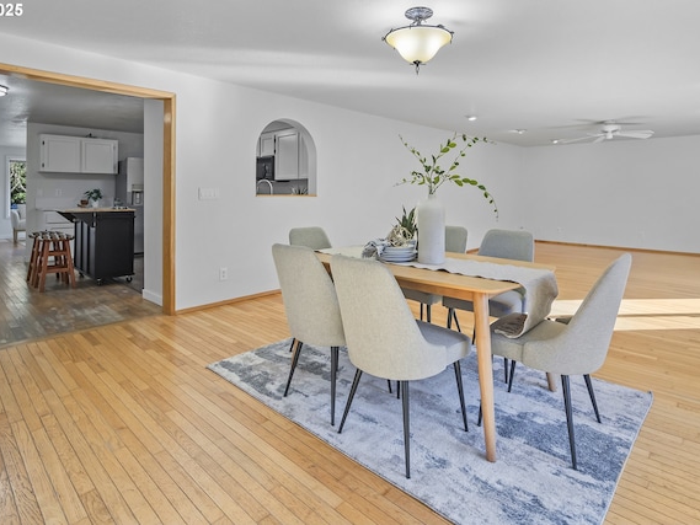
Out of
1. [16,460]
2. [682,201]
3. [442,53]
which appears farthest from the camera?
[682,201]

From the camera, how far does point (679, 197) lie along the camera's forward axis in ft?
28.0

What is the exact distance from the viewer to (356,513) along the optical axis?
1.65 m

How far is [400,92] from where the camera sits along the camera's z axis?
4805mm

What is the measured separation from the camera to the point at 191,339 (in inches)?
140

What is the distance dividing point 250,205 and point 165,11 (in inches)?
89.5

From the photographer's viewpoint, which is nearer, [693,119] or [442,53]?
[442,53]

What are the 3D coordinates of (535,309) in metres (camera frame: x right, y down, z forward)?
(0.91, 0.23, 2.16)

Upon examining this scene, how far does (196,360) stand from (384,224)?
12.9 feet

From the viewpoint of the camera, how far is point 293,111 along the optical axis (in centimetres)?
508

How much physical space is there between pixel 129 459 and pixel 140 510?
373 mm

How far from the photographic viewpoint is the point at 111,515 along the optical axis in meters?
1.63

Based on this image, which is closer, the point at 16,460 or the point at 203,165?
the point at 16,460

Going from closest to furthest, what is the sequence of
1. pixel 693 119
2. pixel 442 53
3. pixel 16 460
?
pixel 16 460
pixel 442 53
pixel 693 119

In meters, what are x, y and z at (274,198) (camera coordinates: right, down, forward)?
(-0.84, -0.72, 5.05)

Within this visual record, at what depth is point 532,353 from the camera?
1.99 metres

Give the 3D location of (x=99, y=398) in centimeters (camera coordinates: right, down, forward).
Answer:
(-140, 76, 252)

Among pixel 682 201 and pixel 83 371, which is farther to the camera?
pixel 682 201

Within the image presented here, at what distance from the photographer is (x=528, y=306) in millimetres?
2095

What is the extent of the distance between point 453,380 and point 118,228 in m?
4.52

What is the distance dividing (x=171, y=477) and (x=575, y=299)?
14.8 feet

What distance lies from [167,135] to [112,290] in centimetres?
217

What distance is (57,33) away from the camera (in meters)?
3.10
